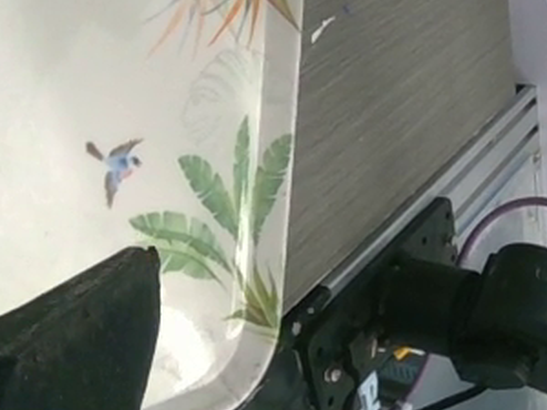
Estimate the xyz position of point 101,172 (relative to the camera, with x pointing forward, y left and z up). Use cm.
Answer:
(35.2, 7.3, 1.5)

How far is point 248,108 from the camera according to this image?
424 millimetres

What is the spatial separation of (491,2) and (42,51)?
0.449 metres

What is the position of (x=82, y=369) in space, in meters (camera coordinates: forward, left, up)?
(0.115, 0.026, -0.023)

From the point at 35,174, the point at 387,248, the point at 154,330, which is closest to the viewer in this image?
the point at 154,330

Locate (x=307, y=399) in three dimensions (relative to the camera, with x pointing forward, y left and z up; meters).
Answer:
(0.509, -0.023, -0.124)

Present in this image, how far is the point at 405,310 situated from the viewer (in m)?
0.533

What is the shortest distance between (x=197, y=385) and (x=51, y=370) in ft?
1.076

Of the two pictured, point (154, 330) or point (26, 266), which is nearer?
point (154, 330)

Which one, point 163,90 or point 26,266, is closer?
point 26,266

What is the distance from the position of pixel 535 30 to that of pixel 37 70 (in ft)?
1.715

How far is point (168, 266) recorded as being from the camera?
0.393 metres

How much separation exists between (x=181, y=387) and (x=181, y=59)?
16.6 cm

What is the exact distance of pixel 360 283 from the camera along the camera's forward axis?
53.1 centimetres

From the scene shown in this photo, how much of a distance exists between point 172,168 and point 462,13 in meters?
0.330

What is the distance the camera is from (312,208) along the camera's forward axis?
19.31 inches

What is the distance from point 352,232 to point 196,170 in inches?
6.46

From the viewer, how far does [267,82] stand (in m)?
0.430

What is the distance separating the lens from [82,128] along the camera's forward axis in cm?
34.1

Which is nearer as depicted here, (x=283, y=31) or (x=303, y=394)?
(x=283, y=31)

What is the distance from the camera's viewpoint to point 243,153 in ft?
1.396

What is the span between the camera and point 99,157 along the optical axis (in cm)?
35.0

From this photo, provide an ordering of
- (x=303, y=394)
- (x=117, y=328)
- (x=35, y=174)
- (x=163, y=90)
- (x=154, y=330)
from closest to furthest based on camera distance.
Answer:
(x=117, y=328), (x=154, y=330), (x=35, y=174), (x=163, y=90), (x=303, y=394)
